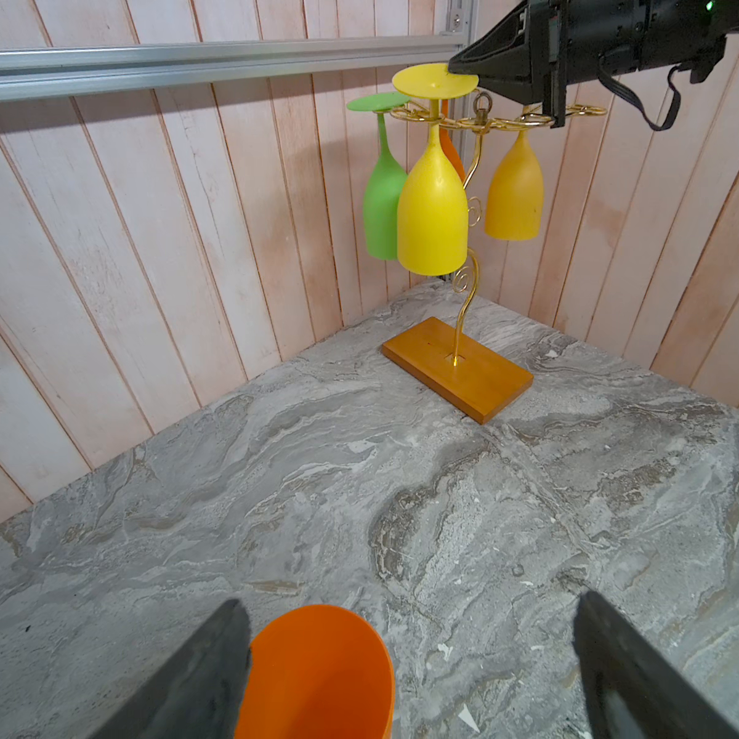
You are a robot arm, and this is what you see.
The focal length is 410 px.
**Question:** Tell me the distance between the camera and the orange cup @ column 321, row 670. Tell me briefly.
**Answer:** The depth of the orange cup @ column 321, row 670 is 9.9in.

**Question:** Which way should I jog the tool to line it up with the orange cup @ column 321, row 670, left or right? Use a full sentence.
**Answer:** The orange cup @ column 321, row 670 lies to the gripper's left.

